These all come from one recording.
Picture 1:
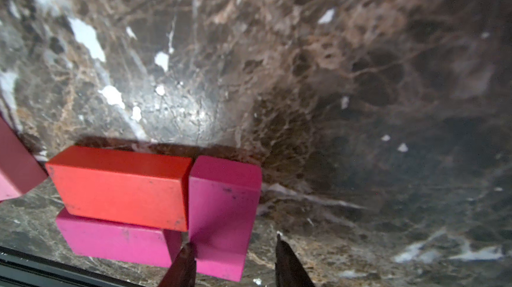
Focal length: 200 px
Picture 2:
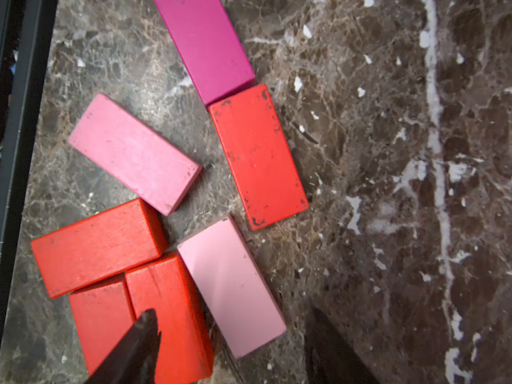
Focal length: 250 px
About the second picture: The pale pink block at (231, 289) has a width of 30 mm.
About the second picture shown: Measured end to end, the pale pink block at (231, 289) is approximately 61 mm.
